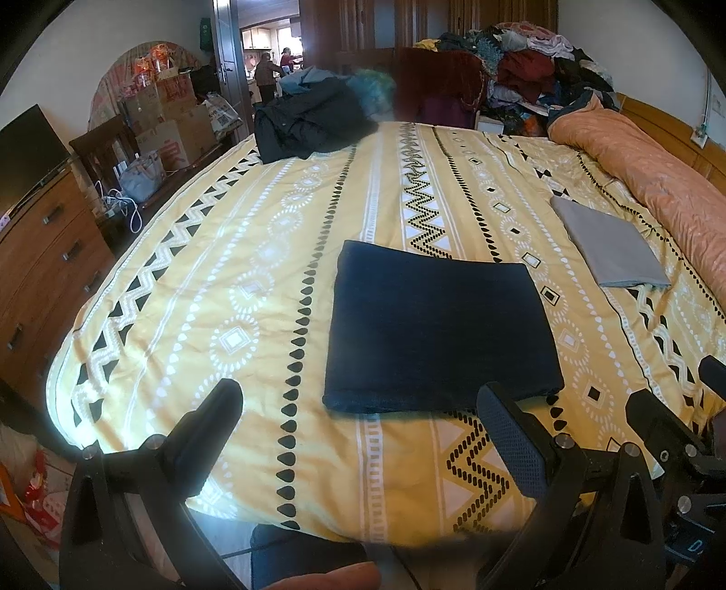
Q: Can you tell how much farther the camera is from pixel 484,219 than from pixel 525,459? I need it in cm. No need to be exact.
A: 50
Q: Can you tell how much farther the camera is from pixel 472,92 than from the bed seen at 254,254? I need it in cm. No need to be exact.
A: 68
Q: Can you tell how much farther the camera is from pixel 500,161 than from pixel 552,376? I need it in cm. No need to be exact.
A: 55
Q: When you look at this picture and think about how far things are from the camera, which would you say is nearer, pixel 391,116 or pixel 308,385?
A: pixel 308,385
